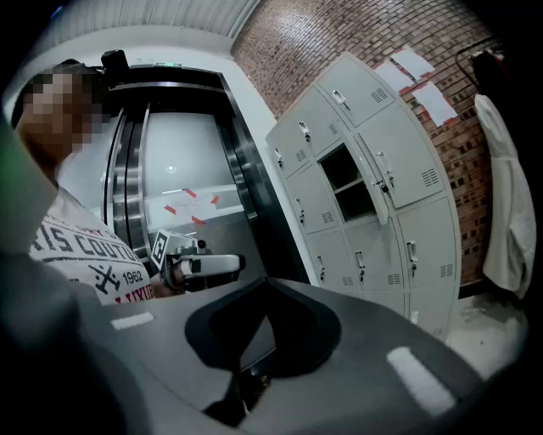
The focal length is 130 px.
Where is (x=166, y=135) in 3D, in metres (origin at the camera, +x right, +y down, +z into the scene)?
(-0.902, -0.691, 0.816)

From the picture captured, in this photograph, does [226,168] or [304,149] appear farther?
[226,168]

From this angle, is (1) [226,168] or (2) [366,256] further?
(1) [226,168]

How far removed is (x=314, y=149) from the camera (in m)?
0.73

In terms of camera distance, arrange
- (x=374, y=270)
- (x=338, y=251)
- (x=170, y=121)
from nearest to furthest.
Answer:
(x=374, y=270) → (x=338, y=251) → (x=170, y=121)

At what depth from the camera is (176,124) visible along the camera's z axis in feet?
2.91

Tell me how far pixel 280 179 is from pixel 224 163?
20.02 inches

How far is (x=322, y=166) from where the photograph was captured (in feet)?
2.44

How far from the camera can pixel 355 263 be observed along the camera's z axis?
671 mm

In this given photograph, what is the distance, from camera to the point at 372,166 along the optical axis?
513mm

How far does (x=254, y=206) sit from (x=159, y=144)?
972 millimetres

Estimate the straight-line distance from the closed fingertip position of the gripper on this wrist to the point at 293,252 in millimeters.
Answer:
795

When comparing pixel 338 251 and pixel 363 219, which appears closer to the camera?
pixel 363 219

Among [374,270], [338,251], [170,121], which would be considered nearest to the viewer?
[374,270]

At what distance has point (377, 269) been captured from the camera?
1.862 feet

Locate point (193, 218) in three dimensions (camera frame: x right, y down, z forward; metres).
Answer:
(-0.518, 0.022, 0.774)

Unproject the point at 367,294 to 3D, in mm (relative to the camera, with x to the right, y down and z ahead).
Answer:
(612, 500, 622)

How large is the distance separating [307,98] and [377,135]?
0.51 meters

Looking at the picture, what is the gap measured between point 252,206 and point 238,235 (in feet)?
0.91

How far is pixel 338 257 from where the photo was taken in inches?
29.70

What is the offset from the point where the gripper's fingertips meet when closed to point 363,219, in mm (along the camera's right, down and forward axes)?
(504, -31, 496)

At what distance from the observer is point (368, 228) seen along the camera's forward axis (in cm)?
58.8

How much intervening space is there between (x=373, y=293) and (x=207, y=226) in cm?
116.2

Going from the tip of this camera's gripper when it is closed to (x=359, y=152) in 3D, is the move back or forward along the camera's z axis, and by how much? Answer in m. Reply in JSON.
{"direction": "forward", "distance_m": 0.436}

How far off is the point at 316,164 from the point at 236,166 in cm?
69.3

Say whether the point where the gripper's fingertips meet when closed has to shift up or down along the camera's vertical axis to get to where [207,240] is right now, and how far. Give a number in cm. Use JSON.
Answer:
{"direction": "down", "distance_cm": 10.9}

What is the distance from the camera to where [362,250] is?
2.064 ft
